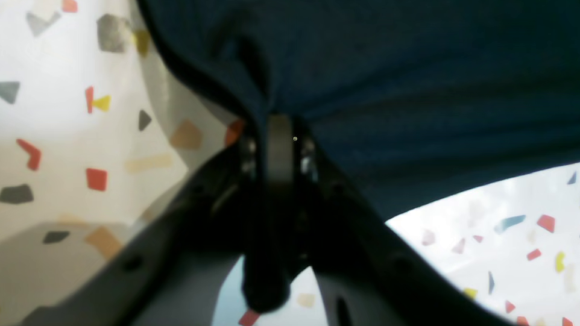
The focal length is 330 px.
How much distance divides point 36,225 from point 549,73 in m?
0.23

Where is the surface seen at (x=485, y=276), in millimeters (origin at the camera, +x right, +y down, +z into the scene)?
(103, 60, 179)

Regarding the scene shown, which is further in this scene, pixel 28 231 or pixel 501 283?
pixel 501 283

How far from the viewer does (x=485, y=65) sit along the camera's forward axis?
0.501 feet

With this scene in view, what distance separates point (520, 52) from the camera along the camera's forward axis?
0.16m

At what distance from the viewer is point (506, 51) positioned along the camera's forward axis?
155 millimetres

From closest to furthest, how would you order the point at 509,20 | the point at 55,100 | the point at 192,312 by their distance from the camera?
the point at 192,312
the point at 55,100
the point at 509,20

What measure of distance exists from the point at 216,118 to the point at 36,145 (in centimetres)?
6.6

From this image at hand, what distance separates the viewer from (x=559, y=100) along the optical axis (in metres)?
0.16

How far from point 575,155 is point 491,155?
0.183 feet

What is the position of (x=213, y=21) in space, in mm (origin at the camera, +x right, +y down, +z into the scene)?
(-28, -52, 118)

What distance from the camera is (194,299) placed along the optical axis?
0.08 metres

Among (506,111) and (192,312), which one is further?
(506,111)

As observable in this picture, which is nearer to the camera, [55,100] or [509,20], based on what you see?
[55,100]

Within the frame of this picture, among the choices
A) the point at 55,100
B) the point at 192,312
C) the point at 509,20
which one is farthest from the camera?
the point at 509,20

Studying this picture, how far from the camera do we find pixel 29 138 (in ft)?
0.37

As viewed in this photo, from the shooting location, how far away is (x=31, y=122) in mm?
113

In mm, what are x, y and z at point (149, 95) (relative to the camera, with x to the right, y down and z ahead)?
(-54, -26, 123)

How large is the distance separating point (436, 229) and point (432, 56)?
8.2cm

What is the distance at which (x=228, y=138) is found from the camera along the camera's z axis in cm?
13.3

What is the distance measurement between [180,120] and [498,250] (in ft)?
0.57

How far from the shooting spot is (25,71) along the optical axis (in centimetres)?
11.0
